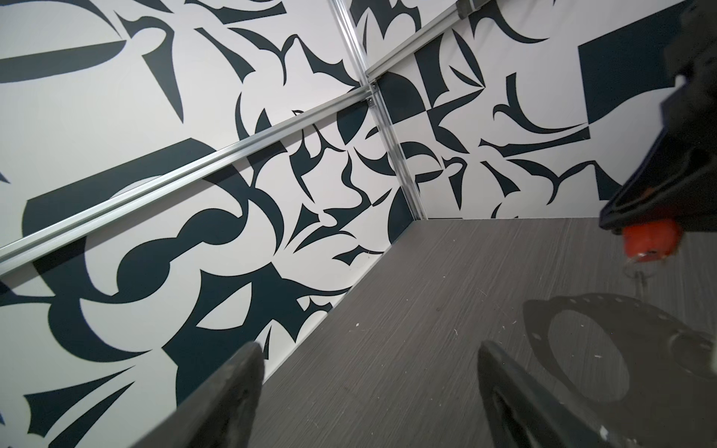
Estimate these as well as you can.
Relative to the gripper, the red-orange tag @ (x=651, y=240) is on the right.
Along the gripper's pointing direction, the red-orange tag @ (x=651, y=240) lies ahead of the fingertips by 4.5 cm.
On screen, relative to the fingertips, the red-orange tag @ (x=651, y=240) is higher.
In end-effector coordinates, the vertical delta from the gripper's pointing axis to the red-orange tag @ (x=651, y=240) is 2.0 cm up.
